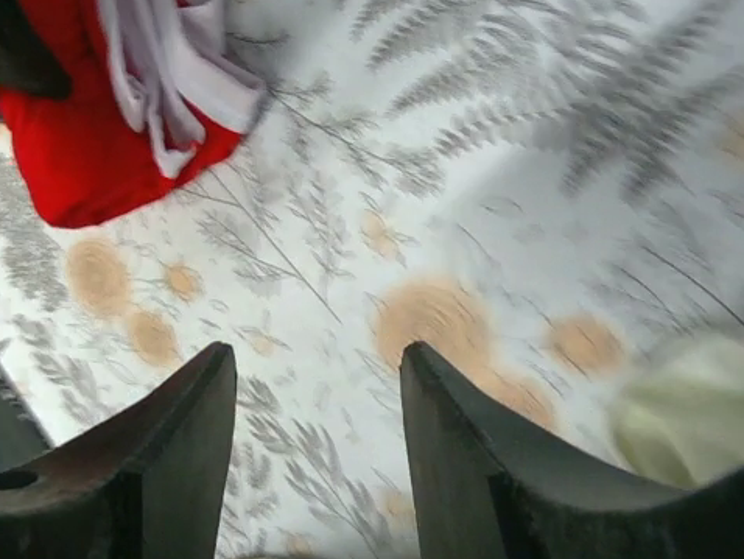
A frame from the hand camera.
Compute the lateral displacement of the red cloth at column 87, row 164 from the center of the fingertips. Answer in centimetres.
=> It's 8.8 centimetres to the left.
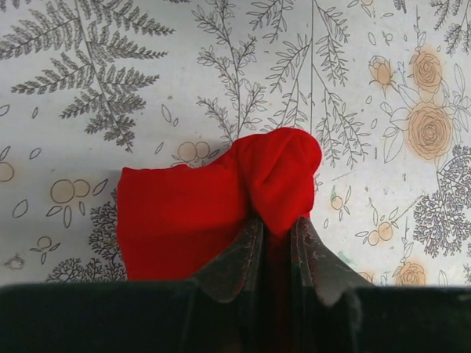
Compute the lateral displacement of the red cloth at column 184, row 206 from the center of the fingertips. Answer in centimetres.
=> It's 3.9 centimetres to the left.
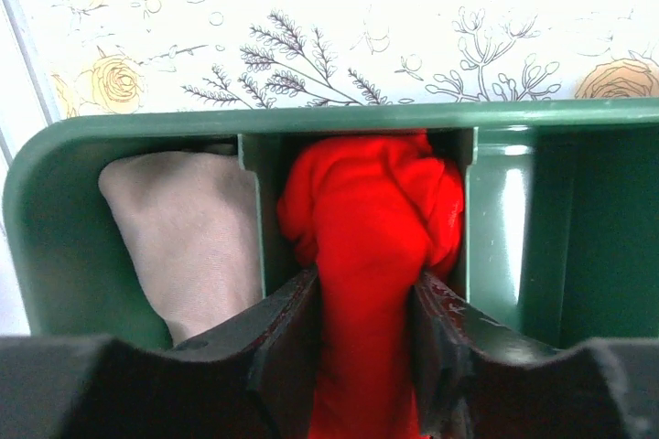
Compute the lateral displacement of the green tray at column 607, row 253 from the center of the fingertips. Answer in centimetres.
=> It's 9.3 centimetres to the right.
